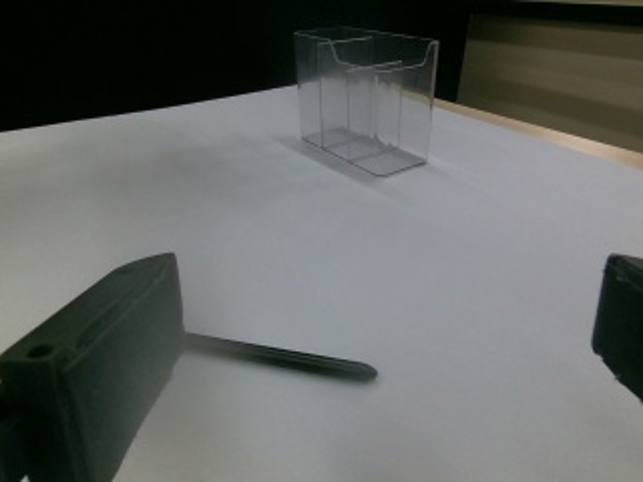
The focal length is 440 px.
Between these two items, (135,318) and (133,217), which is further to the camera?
(133,217)

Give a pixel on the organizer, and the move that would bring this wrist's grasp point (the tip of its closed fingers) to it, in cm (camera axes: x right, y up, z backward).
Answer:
(368, 97), offset (2.1, 11.6, -22.0)

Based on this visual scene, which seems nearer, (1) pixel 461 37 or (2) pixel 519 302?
(2) pixel 519 302

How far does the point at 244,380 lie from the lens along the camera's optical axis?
0.619 ft

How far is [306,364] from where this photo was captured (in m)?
0.194

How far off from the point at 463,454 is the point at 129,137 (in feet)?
1.464

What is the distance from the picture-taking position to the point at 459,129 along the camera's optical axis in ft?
1.475

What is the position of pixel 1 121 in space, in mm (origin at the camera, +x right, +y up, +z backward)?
(-489, 183, -693)

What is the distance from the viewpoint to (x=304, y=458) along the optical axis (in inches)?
6.15

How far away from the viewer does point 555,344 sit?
0.636ft

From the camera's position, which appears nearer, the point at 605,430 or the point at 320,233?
the point at 605,430

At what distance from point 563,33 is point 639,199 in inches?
48.20

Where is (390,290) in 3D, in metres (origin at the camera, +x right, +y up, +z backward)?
(0.038, -0.027, -0.235)

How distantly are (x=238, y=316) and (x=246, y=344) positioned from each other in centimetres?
2.7

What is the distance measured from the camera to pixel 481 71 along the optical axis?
4.854ft

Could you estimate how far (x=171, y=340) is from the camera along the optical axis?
0.276ft

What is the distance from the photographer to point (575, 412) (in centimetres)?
16.3

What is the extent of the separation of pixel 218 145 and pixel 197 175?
74 millimetres
